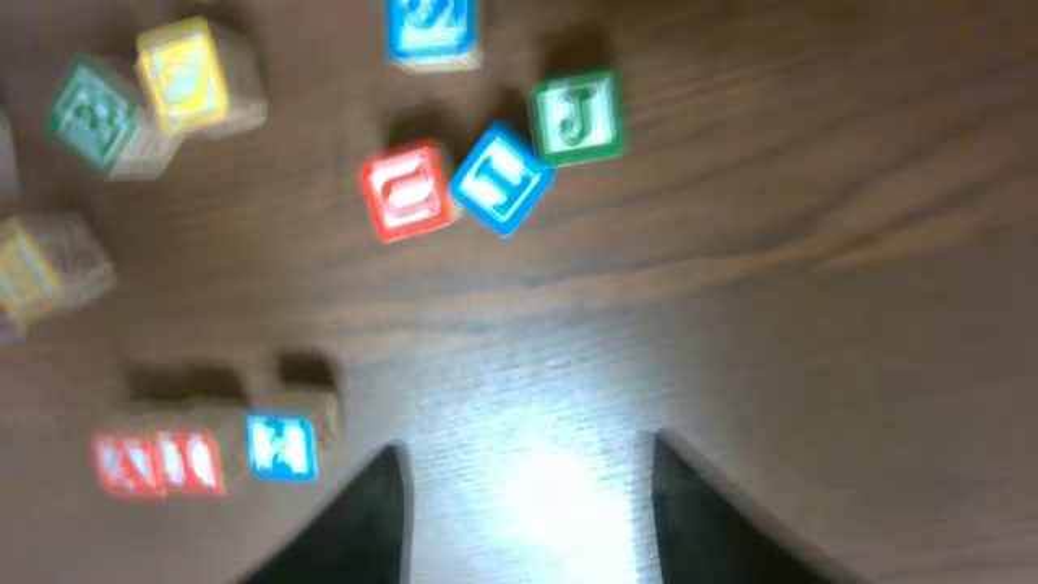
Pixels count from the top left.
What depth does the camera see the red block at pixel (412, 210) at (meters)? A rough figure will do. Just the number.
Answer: 0.20
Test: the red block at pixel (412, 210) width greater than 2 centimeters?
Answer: Yes.
